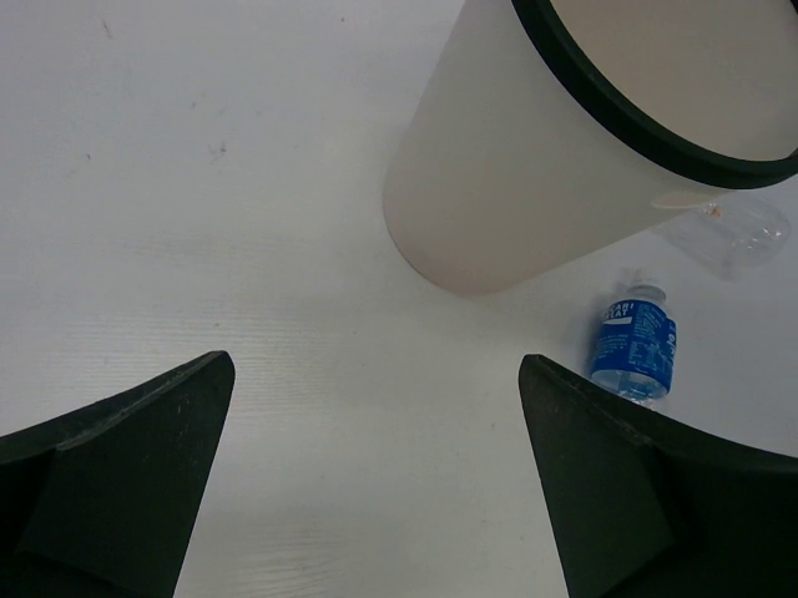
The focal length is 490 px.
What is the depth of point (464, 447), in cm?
38.3
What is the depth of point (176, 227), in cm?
35.9
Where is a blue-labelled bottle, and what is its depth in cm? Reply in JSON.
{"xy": [636, 348], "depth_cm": 39.8}
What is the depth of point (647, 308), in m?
0.412
